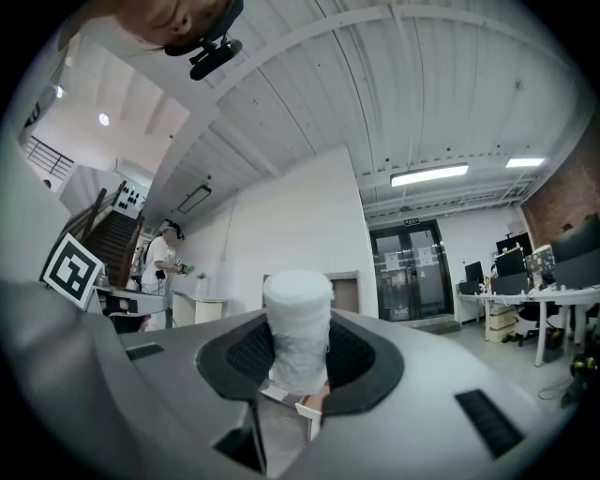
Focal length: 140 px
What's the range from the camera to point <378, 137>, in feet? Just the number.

4.8

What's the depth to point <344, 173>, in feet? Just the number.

4.8

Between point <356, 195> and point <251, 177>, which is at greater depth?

point <251, 177>

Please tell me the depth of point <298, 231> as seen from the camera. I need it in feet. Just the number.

4.9

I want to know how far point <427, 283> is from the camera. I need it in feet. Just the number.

9.1

